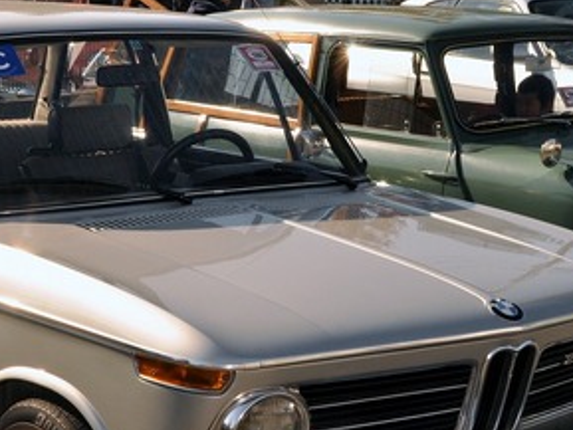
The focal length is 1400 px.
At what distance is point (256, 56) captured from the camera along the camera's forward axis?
4887mm

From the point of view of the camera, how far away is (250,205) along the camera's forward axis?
429 cm

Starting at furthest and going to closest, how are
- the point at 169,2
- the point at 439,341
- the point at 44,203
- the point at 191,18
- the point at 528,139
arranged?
1. the point at 169,2
2. the point at 528,139
3. the point at 191,18
4. the point at 44,203
5. the point at 439,341

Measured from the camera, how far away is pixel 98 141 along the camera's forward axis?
437cm

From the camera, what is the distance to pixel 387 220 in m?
4.20

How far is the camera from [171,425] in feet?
10.5

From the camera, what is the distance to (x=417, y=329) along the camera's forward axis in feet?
11.0

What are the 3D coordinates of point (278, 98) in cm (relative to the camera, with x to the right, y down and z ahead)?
(-3, -40, 482)

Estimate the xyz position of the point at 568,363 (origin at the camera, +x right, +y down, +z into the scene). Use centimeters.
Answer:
(75, 40, 369)

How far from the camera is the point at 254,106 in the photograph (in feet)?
15.9

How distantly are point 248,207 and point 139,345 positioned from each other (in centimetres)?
110

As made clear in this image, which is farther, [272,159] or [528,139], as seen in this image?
[528,139]

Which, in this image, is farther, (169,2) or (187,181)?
(169,2)

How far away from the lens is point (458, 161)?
6532 mm

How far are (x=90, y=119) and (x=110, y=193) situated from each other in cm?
32

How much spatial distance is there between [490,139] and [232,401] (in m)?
3.71

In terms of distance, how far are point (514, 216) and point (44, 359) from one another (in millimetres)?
1715

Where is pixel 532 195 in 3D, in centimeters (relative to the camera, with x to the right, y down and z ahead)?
(110, -9, 625)

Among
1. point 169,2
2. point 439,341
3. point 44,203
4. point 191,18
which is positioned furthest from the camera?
point 169,2

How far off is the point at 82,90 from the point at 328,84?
275 cm

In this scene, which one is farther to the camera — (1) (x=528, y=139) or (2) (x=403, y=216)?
(1) (x=528, y=139)

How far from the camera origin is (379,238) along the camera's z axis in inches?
156

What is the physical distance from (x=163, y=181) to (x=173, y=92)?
500 mm
